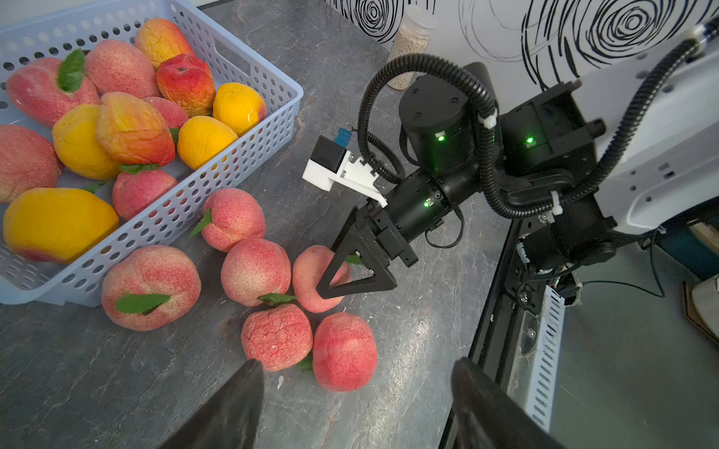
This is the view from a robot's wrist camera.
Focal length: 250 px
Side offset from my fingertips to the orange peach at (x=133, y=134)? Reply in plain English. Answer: 0.218 m to the left to line up with the orange peach at (x=133, y=134).
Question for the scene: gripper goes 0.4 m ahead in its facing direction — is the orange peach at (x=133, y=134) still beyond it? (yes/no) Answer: no
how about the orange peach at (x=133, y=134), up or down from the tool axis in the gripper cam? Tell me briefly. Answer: Direction: up.
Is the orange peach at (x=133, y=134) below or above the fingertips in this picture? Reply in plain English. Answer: In the picture, the orange peach at (x=133, y=134) is above the fingertips.
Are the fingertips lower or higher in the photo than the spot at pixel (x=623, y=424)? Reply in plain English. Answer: The fingertips are higher in the photo.
